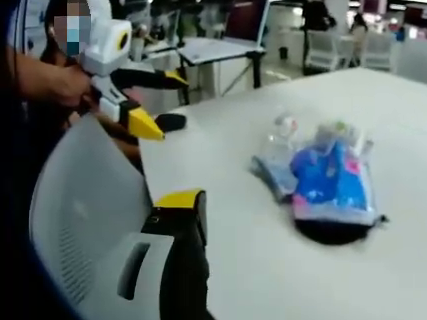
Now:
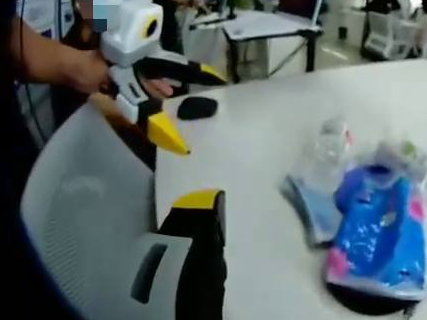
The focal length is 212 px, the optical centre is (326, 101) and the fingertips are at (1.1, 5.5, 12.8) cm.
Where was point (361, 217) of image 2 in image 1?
[312, 175]
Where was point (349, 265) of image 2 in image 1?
[308, 204]
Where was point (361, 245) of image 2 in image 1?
[314, 191]
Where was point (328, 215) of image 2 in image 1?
[288, 179]
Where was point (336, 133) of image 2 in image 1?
[284, 124]
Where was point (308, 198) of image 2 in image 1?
[271, 169]
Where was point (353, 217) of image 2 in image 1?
[306, 175]
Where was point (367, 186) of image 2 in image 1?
[313, 155]
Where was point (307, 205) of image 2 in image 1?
[272, 173]
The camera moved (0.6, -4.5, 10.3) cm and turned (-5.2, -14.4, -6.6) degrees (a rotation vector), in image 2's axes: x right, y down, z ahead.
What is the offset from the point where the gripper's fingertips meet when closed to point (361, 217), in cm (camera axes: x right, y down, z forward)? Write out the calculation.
In image 1: (312, 175)
Lens distortion: too large to triangulate
Depth ≈ 20.3 cm
Right of the camera ≈ 3.8 cm
Down from the camera ≈ 12.5 cm
Offset = (right, down, depth) - fingertips = (3.8, 12.5, 20.3) - (1.1, 5.5, 12.8) = (2.7, 7.0, 7.5) cm
Between the fingers? no
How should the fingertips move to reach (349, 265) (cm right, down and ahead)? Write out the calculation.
In image 1: (308, 204)
Lens distortion: too large to triangulate
Depth ≈ 15.2 cm
Right of the camera ≈ 2.1 cm
Down from the camera ≈ 15.1 cm
Offset = (right, down, depth) - fingertips = (2.1, 15.1, 15.2) - (1.1, 5.5, 12.8) = (1.0, 9.6, 2.4) cm
Between the fingers? no
